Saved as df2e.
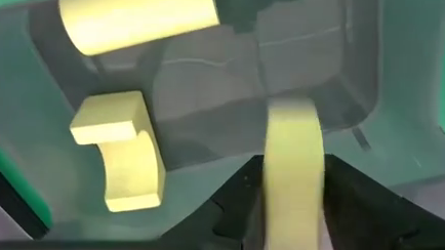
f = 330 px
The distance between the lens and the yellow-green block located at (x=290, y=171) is 85 mm.
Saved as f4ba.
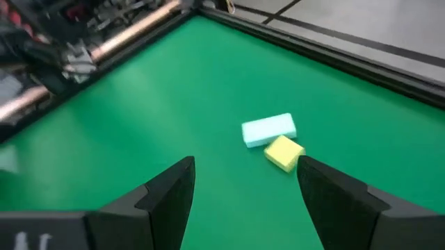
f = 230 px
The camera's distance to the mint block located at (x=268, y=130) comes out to 266 mm.
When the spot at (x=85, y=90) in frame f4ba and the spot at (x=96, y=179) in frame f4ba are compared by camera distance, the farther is the spot at (x=85, y=90) in frame f4ba.
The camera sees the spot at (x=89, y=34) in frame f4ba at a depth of 2963 mm.
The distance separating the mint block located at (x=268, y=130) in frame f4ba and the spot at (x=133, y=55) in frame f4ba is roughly 406 mm.
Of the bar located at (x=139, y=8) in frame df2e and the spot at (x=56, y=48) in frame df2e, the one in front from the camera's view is the bar located at (x=139, y=8) in frame df2e.
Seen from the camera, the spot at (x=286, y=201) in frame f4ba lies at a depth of 229 mm.
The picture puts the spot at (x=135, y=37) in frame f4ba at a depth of 556 mm.
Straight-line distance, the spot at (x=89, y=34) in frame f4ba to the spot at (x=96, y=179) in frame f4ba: 3345 mm.
